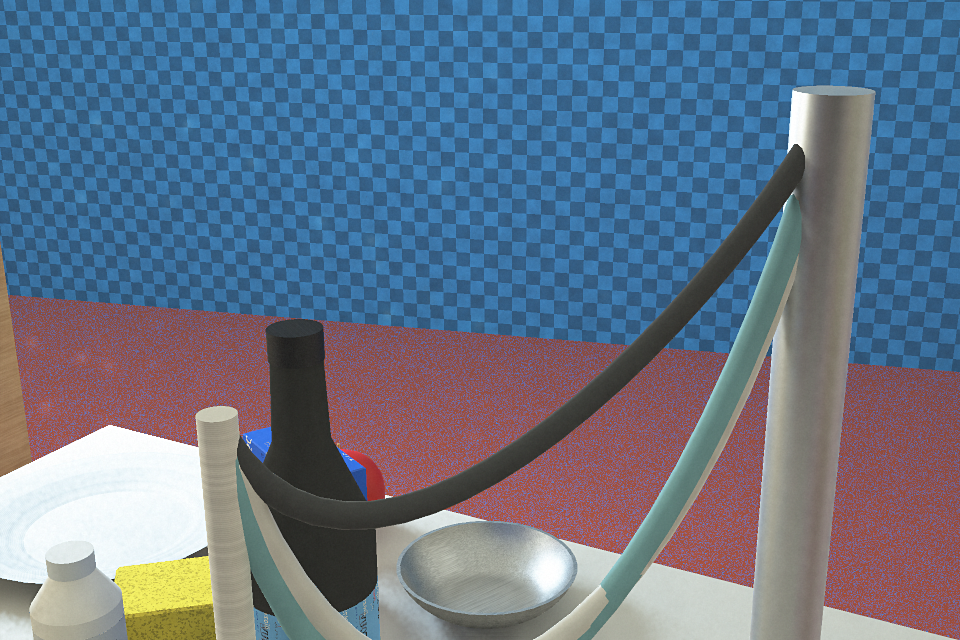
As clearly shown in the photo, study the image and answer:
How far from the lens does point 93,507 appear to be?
1042 millimetres

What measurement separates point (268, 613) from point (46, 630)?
201 mm

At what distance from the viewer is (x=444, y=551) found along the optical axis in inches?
36.72

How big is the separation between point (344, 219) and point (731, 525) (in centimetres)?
196.3

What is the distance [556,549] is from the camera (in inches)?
36.05

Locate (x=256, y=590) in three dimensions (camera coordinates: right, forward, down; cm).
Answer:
(-12.0, 61.4, 14.5)

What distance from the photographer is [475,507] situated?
2.871m

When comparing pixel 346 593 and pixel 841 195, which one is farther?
pixel 346 593

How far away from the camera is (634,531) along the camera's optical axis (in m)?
2.749

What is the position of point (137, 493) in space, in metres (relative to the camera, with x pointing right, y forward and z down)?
(-0.321, 1.068, 0.162)

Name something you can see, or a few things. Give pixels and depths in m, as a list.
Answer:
- plate (103, 512): 1.033 m

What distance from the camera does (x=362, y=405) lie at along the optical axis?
3.508 meters

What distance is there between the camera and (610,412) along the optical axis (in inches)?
135.49

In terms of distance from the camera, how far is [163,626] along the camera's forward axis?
2.691ft

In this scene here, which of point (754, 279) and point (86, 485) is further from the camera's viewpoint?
point (754, 279)

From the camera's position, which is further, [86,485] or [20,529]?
[86,485]

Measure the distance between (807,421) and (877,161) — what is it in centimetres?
343.7

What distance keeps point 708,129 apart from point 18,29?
2.566m
